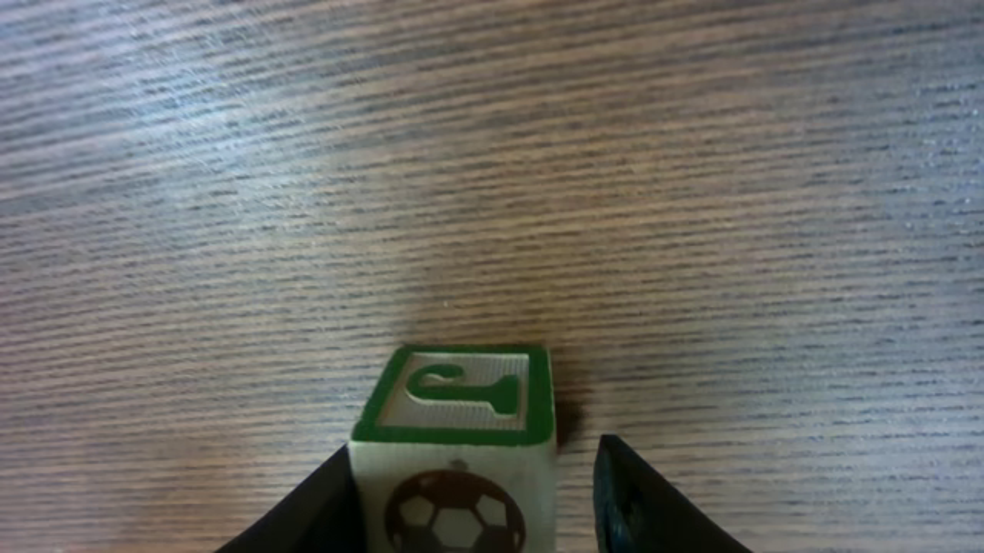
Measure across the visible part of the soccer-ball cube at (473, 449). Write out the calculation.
True size ≈ 2.9 cm
Edges: (351, 449), (554, 449)
Size in the image = 554 - 351 = 203 px
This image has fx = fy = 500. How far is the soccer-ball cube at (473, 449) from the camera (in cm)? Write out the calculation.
Depth = focal length * true size / size in the image = 500 * 2.9 / 203 = 7.1 cm
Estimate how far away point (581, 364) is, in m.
0.097
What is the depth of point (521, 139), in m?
0.084
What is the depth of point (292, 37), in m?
0.082
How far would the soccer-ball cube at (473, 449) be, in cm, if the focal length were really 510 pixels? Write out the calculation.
Depth = focal length * true size / size in the image = 510 * 2.9 / 203 = 7.3 cm
